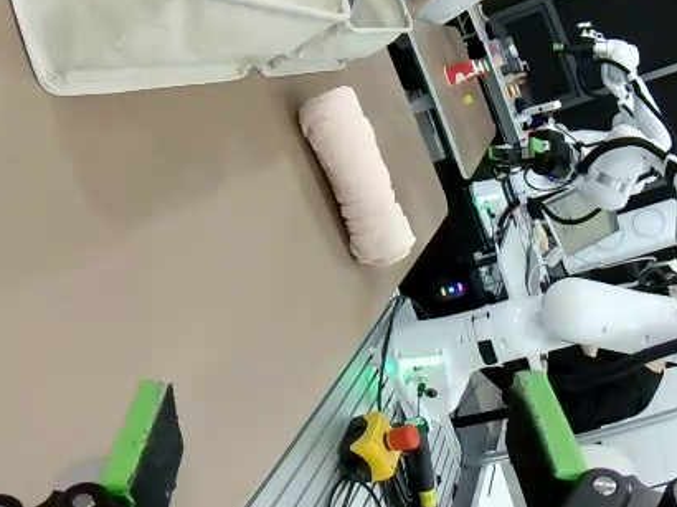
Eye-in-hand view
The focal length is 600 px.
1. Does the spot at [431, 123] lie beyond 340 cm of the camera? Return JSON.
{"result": false}
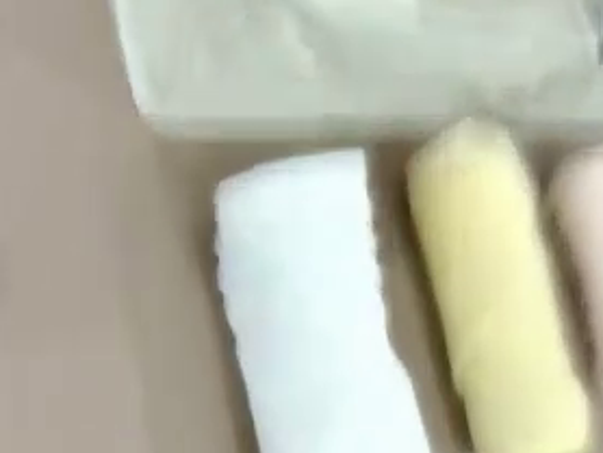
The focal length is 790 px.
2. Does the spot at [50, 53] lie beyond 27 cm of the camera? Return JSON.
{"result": true}
